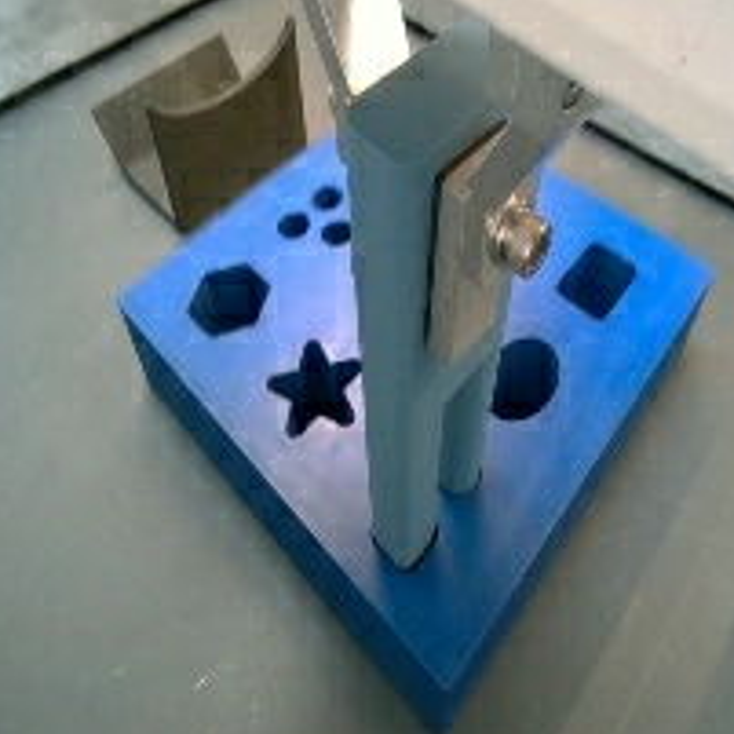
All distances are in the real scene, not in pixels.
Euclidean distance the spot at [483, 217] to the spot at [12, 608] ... 0.275 m
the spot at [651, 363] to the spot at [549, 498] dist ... 0.082 m
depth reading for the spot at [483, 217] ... 0.116 m
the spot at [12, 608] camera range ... 0.276 m
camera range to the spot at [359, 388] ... 0.270 m
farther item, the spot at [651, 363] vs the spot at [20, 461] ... The spot at [20, 461]
